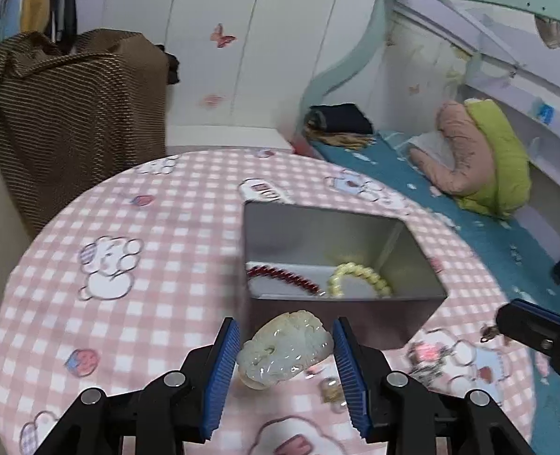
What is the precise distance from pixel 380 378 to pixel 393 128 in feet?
6.318

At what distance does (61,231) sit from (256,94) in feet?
4.498

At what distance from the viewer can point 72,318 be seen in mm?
171

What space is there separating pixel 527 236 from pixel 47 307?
6.199 ft

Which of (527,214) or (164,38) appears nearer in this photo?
(164,38)

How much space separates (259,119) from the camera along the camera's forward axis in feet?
4.946

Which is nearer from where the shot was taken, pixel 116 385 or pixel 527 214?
pixel 116 385

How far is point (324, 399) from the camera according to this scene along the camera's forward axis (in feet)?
0.549

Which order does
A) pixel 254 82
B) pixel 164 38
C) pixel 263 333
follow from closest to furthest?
1. pixel 263 333
2. pixel 164 38
3. pixel 254 82

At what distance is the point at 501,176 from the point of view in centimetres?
108.4

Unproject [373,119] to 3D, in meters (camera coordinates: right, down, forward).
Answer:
(0.581, -0.687, 1.656)

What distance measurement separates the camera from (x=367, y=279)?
26.6cm

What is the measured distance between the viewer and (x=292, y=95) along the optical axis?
1.456 meters

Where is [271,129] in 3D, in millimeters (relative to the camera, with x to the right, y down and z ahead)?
(-48, -545, 1535)

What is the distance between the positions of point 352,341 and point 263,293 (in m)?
0.136

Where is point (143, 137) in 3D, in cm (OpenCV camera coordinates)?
(-41.1, -27.8, 77.0)

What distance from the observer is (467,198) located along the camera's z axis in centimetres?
121.1

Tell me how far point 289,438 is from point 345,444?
37mm

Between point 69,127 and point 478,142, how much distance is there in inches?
63.75

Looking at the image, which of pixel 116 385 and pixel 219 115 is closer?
pixel 116 385

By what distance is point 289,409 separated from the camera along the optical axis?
15.8 cm

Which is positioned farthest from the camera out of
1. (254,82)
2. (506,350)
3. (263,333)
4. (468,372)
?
(254,82)

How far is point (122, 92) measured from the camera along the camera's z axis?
57.9 cm
